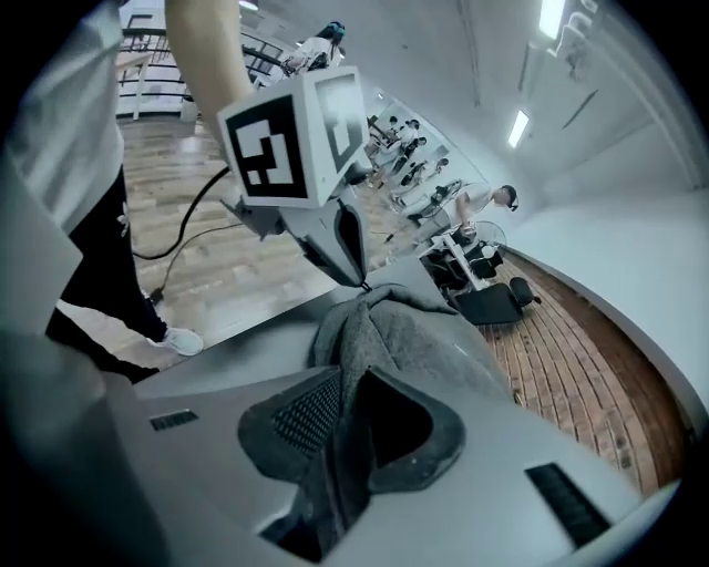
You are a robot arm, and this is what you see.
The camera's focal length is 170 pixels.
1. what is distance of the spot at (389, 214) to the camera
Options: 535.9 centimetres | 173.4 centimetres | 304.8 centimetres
304.8 centimetres
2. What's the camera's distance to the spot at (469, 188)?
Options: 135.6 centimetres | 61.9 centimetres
135.6 centimetres
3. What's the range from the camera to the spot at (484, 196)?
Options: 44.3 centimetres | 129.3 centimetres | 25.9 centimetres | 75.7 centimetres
129.3 centimetres
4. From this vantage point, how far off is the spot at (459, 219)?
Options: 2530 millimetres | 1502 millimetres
1502 millimetres
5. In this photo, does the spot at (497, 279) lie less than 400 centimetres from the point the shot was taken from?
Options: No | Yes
Yes
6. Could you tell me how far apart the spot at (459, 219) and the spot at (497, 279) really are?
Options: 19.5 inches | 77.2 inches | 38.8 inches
38.8 inches
